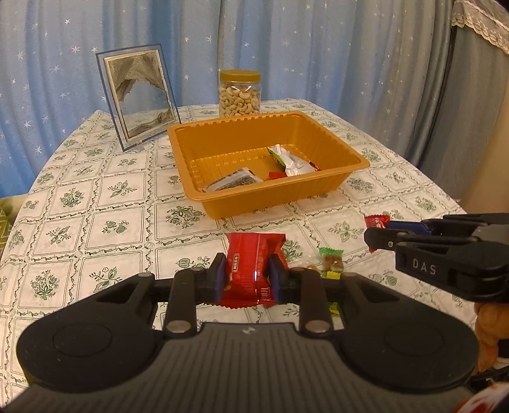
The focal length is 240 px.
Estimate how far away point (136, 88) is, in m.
0.42
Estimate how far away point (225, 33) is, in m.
0.62
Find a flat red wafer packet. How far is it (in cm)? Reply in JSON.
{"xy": [251, 270], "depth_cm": 13.7}
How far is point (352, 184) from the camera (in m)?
0.39
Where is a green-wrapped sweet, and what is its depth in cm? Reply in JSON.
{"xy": [331, 260], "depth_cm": 24.5}
